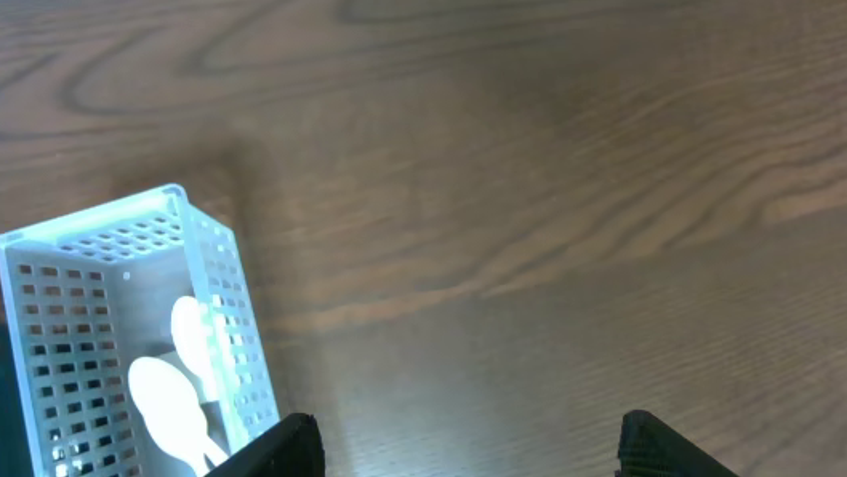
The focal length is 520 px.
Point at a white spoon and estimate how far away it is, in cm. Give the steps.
Location: (162, 388)
Endpoints: (148, 428), (197, 404)
Apparent span = sqrt((197 - 148)^2 + (428 - 404)^2) = 55 px
True span: about 3.8 cm
Distance = focal length * true span / apparent span = 520 * 3.8 / 55 = 35.9 cm
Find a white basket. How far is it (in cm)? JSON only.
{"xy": [101, 266], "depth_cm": 39.5}
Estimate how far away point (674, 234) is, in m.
0.401
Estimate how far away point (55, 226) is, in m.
0.322
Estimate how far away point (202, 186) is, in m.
0.417
